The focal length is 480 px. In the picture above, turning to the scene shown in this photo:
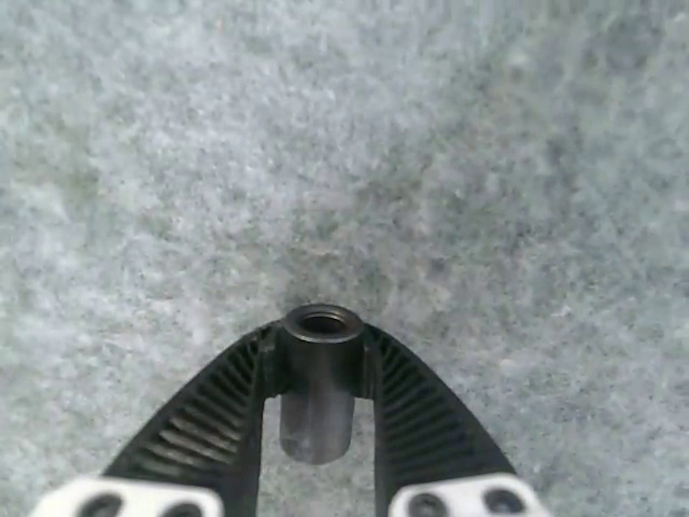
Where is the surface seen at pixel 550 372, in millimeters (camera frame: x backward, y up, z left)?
(-134, -31, -54)

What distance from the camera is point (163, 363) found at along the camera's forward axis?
132 mm

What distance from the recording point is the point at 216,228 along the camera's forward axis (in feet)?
0.40

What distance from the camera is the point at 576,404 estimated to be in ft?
0.45

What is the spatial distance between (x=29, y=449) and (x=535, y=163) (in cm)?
15.9

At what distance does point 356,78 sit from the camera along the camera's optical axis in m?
0.11

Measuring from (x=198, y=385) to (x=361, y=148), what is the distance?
0.211 feet

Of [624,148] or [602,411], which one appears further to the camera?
[602,411]

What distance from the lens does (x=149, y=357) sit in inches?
5.17

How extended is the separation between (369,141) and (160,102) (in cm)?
4.9

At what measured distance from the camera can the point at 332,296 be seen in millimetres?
127

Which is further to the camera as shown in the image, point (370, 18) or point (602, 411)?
point (602, 411)

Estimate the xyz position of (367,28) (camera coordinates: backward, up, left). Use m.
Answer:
(-0.109, 0.051, -0.003)

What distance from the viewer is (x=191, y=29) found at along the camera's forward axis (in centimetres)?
10.8

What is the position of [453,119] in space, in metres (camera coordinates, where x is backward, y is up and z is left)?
(-0.114, 0.033, -0.023)

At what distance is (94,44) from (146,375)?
8.3 centimetres

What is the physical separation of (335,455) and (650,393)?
90 millimetres

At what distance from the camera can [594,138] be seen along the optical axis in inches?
4.56

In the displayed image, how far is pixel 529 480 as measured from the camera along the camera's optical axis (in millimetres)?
145

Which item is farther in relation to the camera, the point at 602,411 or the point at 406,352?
the point at 602,411
